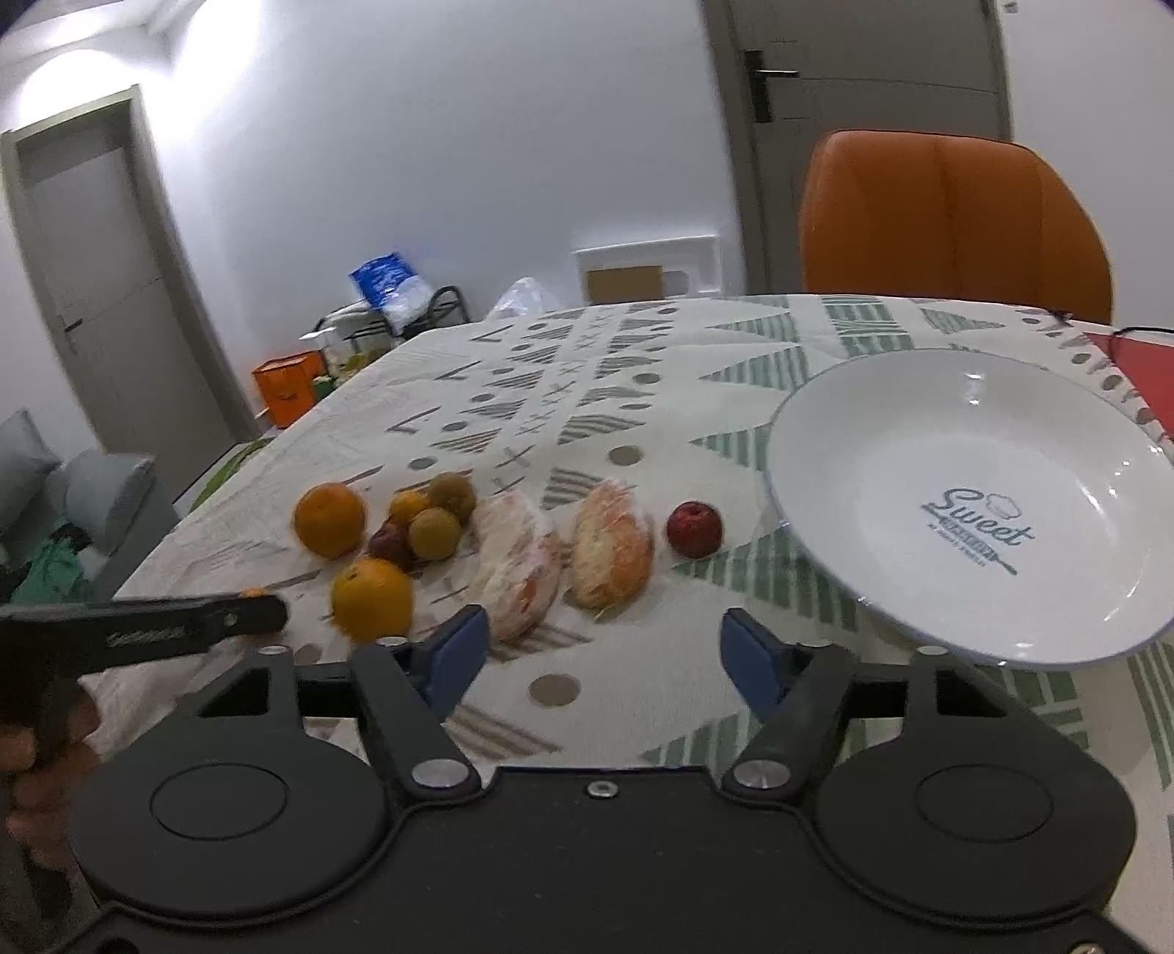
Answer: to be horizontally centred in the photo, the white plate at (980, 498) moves left.
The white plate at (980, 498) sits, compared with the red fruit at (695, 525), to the right in the photo.
